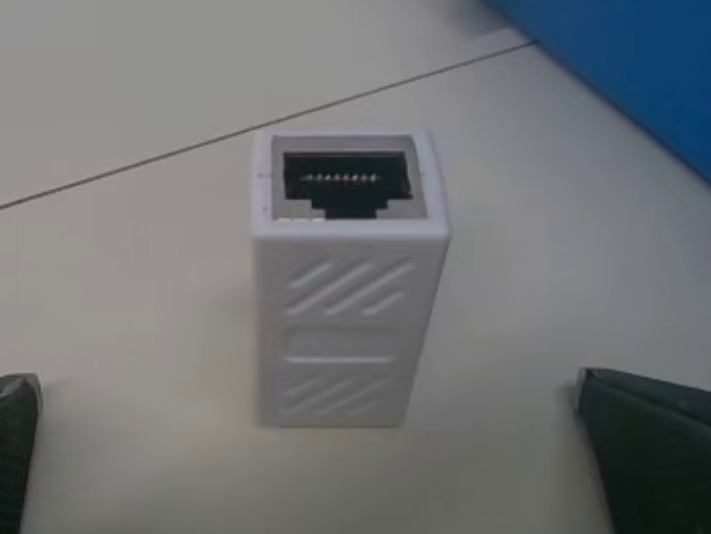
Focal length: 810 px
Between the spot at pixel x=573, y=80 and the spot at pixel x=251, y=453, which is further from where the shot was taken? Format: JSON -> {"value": "spot at pixel x=573, y=80"}
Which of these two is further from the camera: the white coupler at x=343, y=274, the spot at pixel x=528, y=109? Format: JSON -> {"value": "spot at pixel x=528, y=109"}
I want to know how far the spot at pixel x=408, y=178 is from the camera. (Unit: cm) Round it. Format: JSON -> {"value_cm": 9}
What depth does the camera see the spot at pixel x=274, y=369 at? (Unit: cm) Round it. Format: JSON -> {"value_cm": 9}
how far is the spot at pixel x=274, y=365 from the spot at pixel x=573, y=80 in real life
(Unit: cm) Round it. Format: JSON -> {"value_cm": 11}
